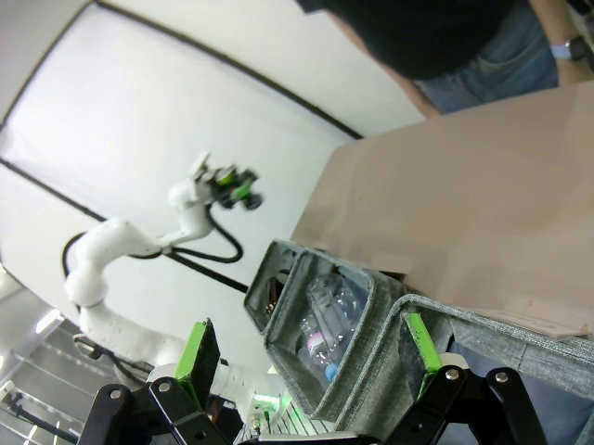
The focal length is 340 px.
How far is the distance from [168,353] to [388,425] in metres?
0.636

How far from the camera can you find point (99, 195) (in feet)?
4.591

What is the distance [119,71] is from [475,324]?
1810 millimetres

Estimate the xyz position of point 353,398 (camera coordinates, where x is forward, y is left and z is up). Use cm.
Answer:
(36.0, -6.5, -19.9)

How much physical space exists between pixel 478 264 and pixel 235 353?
4.898 feet

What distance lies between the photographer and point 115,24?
1.406 m

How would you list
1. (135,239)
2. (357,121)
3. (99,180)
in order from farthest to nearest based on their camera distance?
(357,121)
(99,180)
(135,239)

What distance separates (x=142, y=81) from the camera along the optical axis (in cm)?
148.9

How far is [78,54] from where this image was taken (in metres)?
1.311

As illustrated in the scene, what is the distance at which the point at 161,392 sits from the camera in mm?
89

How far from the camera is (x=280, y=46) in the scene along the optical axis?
1551 mm

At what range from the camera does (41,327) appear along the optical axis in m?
3.060

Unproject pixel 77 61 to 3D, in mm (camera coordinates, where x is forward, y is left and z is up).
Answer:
(1311, 1126, 858)

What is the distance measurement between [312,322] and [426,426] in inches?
23.91

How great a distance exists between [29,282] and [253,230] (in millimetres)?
1378

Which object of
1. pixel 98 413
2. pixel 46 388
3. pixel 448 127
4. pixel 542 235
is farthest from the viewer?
pixel 46 388

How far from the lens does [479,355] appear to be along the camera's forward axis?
0.316m

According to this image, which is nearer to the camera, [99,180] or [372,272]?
[372,272]

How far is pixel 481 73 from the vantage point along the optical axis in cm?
51.4

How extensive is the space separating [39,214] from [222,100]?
1.125 meters

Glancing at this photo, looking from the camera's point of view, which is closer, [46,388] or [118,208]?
[118,208]

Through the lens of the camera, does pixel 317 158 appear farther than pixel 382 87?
Yes

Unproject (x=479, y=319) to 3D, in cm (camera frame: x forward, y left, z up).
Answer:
(26.3, -16.2, -8.0)
